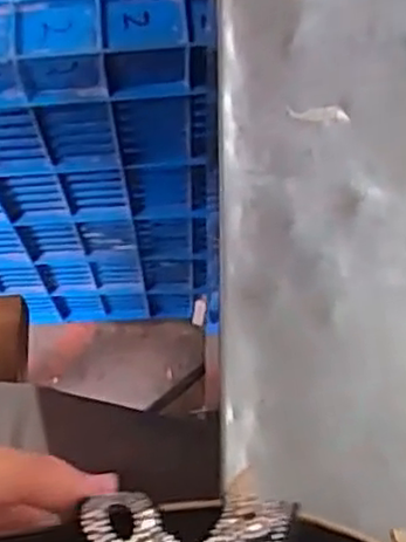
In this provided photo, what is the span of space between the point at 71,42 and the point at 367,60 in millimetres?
223

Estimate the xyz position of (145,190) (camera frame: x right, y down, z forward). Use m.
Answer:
(-0.054, -0.076, 0.736)

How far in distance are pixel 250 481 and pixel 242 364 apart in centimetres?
4.7

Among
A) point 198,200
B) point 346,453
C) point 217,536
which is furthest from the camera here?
point 198,200

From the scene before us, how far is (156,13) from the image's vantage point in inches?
20.75

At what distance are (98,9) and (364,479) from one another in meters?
0.357

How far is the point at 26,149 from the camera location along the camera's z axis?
2.100ft

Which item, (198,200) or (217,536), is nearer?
(217,536)

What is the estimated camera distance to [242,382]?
13.31 inches

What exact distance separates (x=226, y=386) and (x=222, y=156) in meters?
0.110

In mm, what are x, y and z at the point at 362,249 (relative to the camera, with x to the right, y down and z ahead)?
(71, -10, 356)

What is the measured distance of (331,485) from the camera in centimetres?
32.8

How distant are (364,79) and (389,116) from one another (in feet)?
0.075

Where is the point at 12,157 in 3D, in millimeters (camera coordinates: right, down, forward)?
(-160, -95, 651)

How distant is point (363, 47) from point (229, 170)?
0.314ft

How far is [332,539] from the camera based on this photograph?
305 mm

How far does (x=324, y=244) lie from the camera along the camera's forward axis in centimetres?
35.8

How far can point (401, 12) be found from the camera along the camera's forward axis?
0.399 meters

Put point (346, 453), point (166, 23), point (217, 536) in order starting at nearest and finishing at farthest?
1. point (217, 536)
2. point (346, 453)
3. point (166, 23)

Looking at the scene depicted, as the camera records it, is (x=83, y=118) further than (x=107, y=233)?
No

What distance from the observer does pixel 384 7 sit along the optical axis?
1.312ft

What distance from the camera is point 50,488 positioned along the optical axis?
30.8 cm

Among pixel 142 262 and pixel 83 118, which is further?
pixel 142 262
